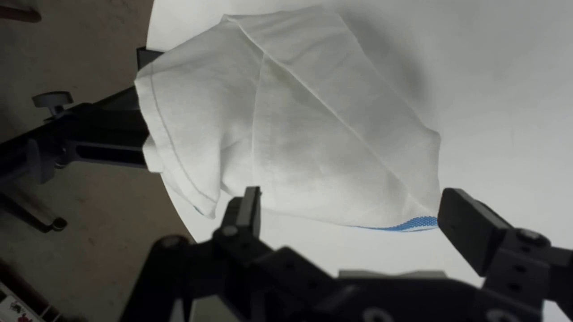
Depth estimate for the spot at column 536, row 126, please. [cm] 41.7 centimeters
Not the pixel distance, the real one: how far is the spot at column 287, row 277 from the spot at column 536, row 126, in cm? 46.3 centimeters
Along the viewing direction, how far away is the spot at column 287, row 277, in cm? 8.7 centimeters
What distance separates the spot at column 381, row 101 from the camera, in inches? 7.8 inches
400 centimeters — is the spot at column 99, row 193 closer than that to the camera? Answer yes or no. Yes
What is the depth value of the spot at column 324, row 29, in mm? 247 millimeters
